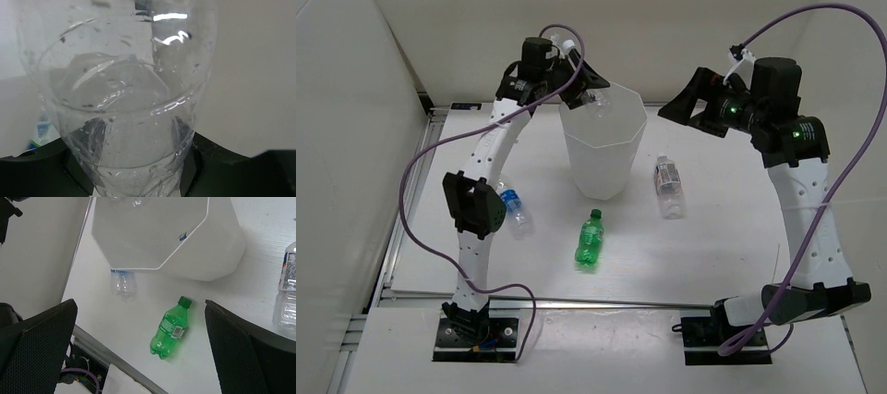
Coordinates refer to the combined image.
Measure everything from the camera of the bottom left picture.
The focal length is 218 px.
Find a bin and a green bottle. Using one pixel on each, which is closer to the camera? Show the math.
Bin: pixel (194, 237), depth: about 27.7 cm
Green bottle: pixel (170, 327), depth: about 51.3 cm
Depths: 27.7 < 51.3
Answer: bin
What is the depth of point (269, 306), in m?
0.450
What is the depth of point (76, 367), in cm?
69.7
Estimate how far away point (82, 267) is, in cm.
84.5
